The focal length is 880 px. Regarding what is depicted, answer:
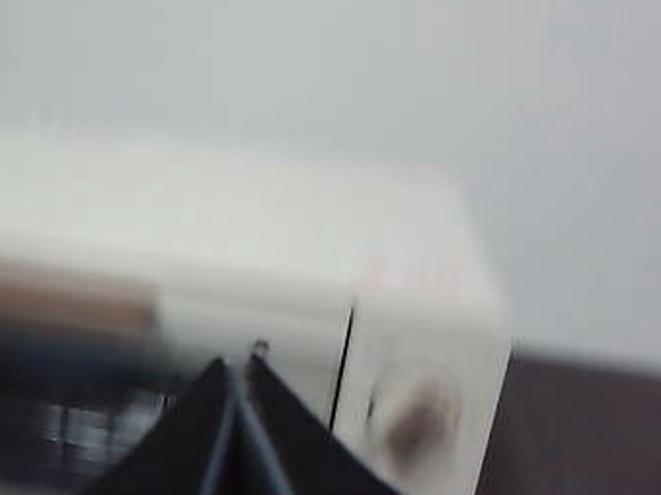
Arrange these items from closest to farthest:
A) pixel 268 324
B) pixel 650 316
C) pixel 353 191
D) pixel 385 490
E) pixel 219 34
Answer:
pixel 385 490
pixel 268 324
pixel 353 191
pixel 219 34
pixel 650 316

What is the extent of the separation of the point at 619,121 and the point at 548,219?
0.098 metres

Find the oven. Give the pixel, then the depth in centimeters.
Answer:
[94, 330], 36.5 centimeters

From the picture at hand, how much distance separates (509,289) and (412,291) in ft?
1.520

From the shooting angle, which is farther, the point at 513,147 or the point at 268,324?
the point at 513,147

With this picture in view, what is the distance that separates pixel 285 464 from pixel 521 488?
0.538 meters

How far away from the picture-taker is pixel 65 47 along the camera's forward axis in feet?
2.294

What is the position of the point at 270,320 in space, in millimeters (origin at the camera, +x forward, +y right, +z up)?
(359, -25, -30)

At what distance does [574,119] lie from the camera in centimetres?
73.5

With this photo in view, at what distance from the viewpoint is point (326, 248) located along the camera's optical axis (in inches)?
14.77

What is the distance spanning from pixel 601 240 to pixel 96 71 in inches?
17.79

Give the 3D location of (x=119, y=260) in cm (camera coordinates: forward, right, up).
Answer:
(34.8, -8.5, -0.5)

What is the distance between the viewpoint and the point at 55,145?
45.0 cm

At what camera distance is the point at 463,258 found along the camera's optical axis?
1.272ft

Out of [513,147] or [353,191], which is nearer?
[353,191]

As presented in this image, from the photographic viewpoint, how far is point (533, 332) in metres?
0.820

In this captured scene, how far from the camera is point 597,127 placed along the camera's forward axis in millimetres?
738

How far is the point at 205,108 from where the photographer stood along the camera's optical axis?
72.3 centimetres
